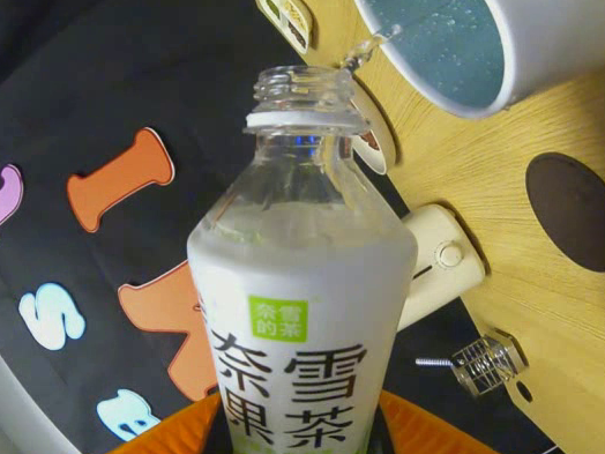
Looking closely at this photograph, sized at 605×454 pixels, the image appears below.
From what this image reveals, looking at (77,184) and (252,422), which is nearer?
(252,422)

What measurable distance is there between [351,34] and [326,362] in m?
0.417

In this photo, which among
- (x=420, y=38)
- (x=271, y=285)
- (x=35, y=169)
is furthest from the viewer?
(x=35, y=169)

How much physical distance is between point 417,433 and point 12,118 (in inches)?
48.82

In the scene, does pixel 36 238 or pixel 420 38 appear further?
pixel 36 238

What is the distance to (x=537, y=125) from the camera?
19.5 cm

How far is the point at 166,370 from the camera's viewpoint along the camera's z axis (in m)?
0.794

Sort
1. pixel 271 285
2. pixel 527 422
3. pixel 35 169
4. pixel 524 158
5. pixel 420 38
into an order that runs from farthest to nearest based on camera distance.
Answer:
pixel 35 169, pixel 527 422, pixel 524 158, pixel 420 38, pixel 271 285

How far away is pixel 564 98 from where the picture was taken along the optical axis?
0.157 metres

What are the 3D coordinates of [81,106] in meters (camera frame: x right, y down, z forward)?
(-0.557, -0.351, 0.795)

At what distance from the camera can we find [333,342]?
0.083 metres

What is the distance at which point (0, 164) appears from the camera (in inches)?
33.26

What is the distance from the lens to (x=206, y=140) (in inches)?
29.71

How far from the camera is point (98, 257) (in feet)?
2.617

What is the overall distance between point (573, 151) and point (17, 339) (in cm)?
133.4

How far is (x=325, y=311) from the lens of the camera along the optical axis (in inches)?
3.12

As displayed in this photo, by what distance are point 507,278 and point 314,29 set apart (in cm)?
45.0

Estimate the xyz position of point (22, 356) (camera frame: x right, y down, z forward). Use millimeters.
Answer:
(-886, 464, 886)

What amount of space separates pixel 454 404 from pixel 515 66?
87.9 centimetres

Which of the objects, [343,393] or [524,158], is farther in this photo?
[524,158]

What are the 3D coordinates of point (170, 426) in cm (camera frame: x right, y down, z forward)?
(-4.5, 7.7, 10.6)

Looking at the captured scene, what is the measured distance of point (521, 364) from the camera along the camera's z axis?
1.505 feet

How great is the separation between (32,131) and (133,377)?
80.4 centimetres
